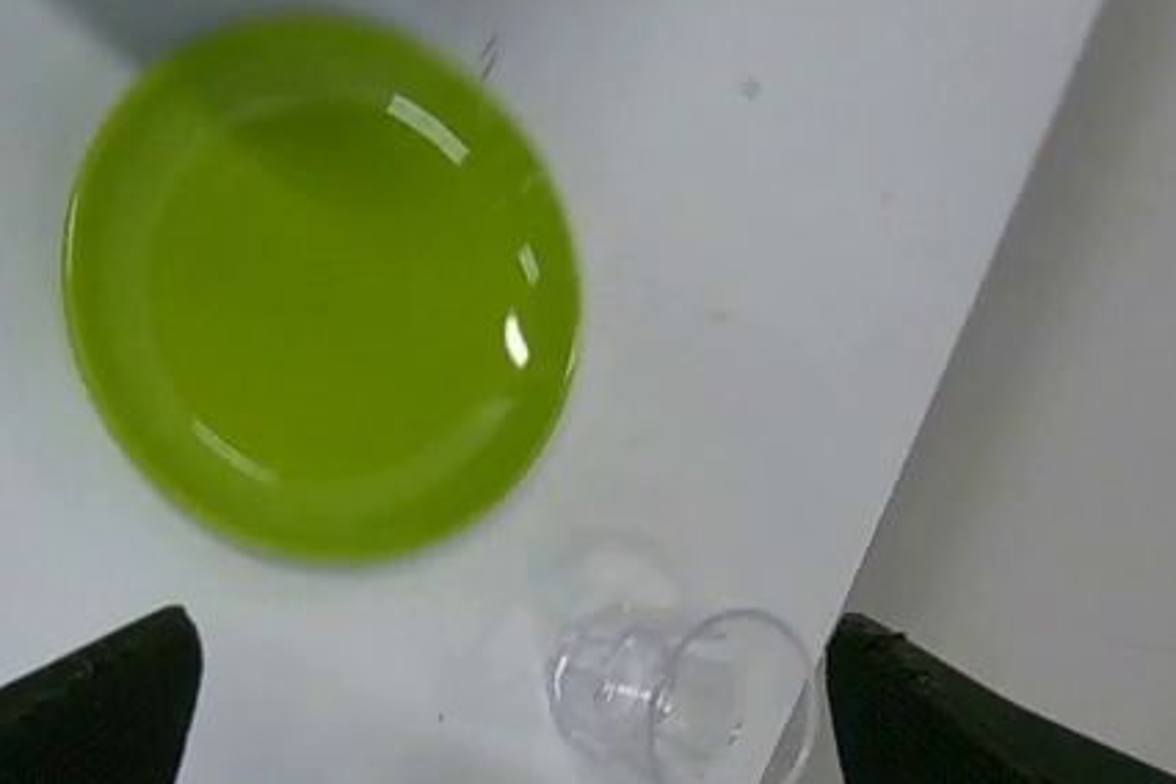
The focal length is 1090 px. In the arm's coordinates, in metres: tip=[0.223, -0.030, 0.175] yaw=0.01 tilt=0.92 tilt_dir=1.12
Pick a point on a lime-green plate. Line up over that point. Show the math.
Lime-green plate: pixel (321, 282)
Spot straight below the gripper: (226, 526)
Gap right in the image ~ 0.027 m
Gap up in the image ~ 0.066 m
Image right, in the arm's axes = (cos(yaw), sin(yaw)) = (cos(0.01), sin(0.01)) = (1.000, 0.010)
Image up, in the arm's axes = (-sin(yaw), cos(yaw)) = (-0.010, 1.000)
Move = gap right * image right + gap up * image up = 0.027 * (1.000, 0.010) + 0.066 * (-0.010, 1.000) = (0.026, 0.066) m
Target = tip + move = (0.223, -0.030) + (0.026, 0.066) = (0.249, 0.036) m
Distance to move = sqrt(0.026**2 + 0.066**2) = 0.071 m
Lined up already (within 0.02 m)? 0.071 >= 0.02, so no
